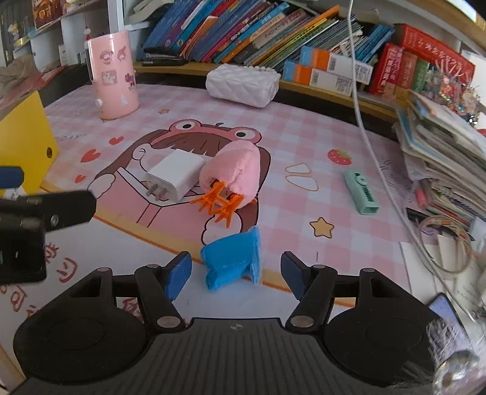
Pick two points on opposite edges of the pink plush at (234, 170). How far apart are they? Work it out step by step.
True size ≈ 4.6 cm
Endpoints: (211, 159), (258, 182)
Size in the image = √((258 - 211)² + (182 - 159)²) = 52 px
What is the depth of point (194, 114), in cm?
35.6
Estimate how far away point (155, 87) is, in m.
0.467
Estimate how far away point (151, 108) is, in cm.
37.9
